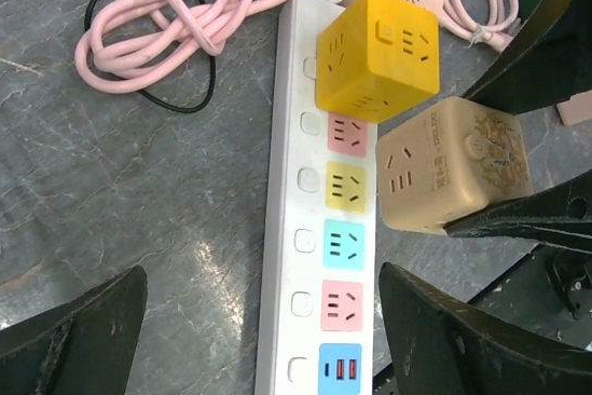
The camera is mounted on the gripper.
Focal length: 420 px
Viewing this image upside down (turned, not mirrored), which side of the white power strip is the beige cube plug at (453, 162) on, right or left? left
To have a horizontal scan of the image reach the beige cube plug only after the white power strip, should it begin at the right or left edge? left
